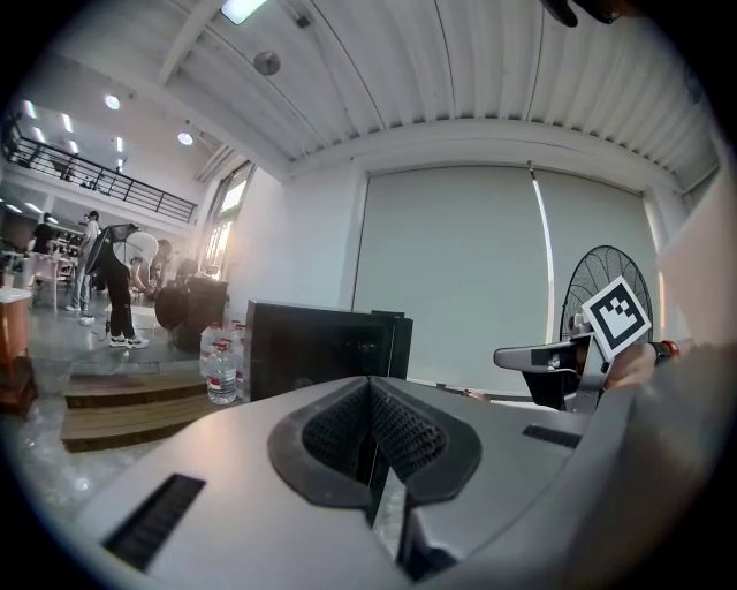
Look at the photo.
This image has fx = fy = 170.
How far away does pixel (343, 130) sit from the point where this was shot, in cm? Its depth is about 163.4 centimetres.
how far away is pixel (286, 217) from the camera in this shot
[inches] That's 83.8 inches.
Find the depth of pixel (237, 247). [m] 2.602 metres or so.
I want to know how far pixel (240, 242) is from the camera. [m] 2.587 metres.
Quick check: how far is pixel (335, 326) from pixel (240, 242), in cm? approx 321.0 centimetres
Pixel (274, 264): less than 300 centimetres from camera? yes
